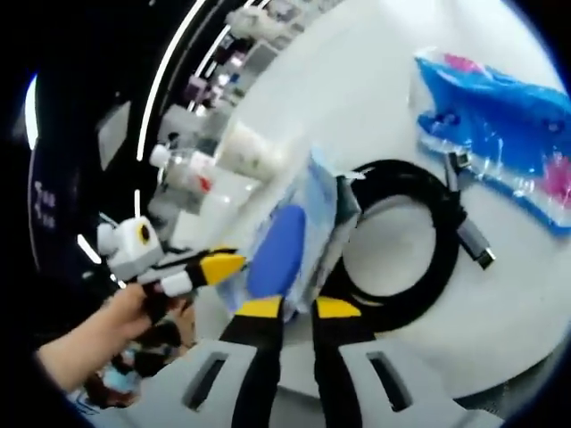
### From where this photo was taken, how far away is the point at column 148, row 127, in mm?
About 3521mm.

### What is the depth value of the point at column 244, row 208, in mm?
It's roughly 308mm from the lens.

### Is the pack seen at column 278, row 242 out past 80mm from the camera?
Yep

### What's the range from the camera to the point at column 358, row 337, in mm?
Its depth is about 62mm.

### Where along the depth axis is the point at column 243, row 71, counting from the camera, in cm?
154.0cm.

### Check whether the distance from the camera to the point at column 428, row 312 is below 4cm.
Nope

